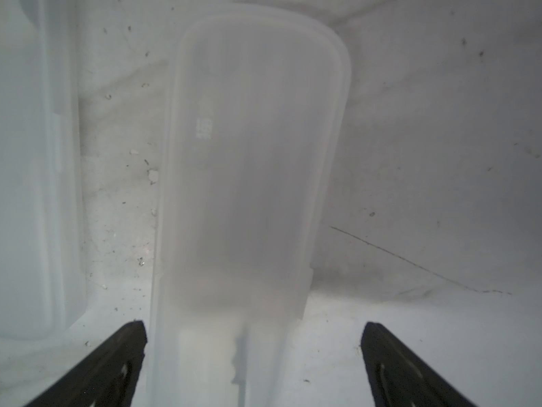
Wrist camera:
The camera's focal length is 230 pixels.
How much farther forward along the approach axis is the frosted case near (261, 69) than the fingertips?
5.8 centimeters

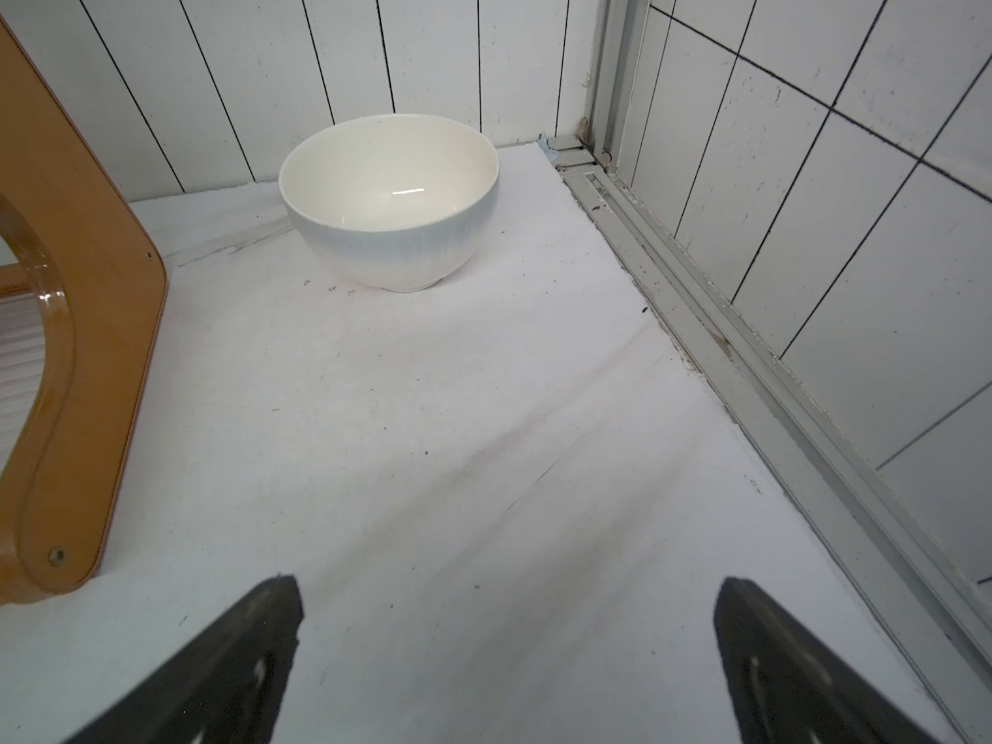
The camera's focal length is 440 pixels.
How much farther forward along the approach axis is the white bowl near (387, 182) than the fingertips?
24.3 centimeters

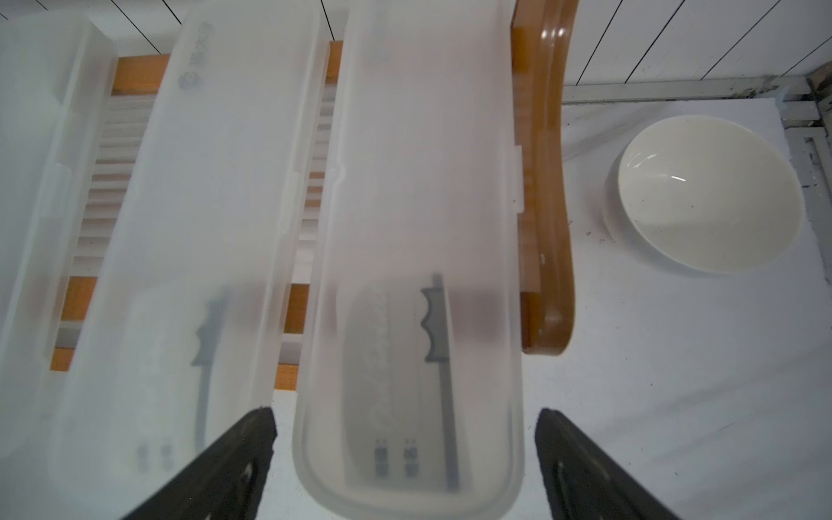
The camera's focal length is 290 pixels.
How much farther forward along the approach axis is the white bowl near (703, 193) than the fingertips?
18.6 centimeters

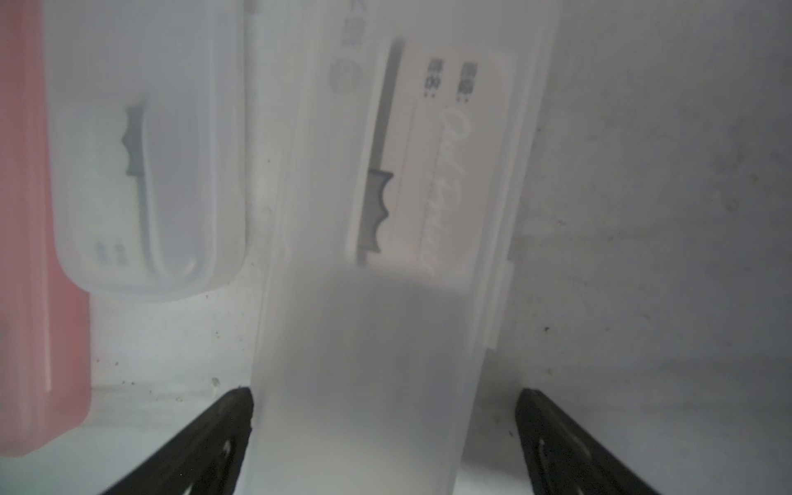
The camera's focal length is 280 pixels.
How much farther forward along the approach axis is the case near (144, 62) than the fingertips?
5.9 centimeters

